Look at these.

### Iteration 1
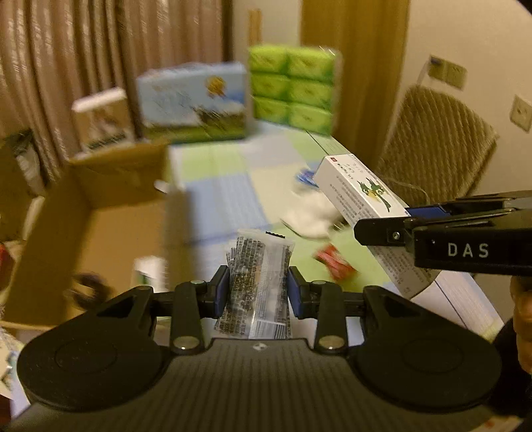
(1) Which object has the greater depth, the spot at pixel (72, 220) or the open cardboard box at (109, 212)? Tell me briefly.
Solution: the open cardboard box at (109, 212)
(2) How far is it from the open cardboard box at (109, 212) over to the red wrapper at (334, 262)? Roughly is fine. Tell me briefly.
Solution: Estimated: 436 mm.
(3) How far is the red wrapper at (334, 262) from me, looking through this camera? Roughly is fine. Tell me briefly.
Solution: Somewhere near 358 mm.
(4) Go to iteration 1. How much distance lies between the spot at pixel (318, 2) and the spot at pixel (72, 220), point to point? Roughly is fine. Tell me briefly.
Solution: Around 874 mm, point to point.
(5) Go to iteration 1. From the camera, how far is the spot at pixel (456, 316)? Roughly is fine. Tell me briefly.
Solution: Estimated at 276 mm.

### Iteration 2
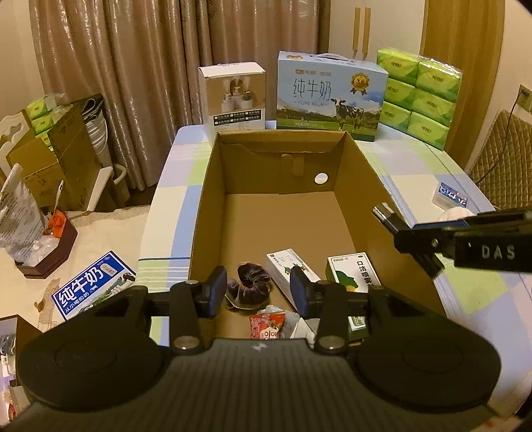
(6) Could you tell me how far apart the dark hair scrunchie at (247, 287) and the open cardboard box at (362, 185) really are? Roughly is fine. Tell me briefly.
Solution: Approximately 211 mm.
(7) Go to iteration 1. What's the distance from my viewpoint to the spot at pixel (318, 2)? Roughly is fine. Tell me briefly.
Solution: It's about 555 mm away.

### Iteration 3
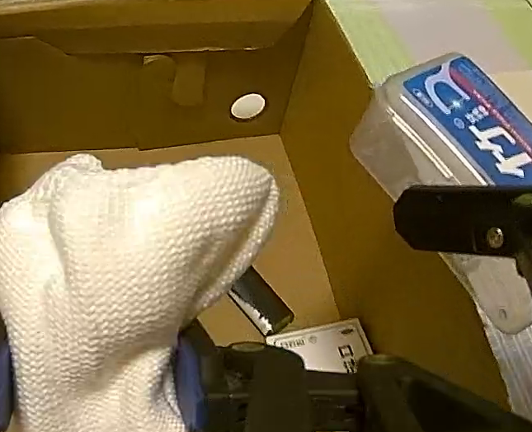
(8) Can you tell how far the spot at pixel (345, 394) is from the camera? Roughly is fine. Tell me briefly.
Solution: About 101 mm.
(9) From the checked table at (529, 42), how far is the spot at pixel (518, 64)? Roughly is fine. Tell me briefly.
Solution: About 52 mm.
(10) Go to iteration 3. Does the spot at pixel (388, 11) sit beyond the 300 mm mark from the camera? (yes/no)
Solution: yes
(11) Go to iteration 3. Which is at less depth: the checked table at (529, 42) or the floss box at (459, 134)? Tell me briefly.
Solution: Pretty sure it's the floss box.
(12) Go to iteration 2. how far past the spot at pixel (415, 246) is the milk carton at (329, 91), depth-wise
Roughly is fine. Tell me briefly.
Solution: About 379 mm.
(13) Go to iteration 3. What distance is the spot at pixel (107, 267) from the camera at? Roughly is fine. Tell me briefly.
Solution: 115 mm from the camera.
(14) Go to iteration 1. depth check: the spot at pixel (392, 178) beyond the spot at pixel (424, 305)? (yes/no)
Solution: yes
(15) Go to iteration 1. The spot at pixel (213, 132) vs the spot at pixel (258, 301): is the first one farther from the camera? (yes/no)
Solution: yes
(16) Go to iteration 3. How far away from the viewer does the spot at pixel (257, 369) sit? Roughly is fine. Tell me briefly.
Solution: Somewhere near 103 mm.
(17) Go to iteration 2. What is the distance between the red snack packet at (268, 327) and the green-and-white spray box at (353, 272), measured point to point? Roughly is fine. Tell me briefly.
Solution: Roughly 129 mm.
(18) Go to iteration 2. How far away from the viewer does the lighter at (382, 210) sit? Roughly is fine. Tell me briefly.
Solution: 194 mm, roughly.
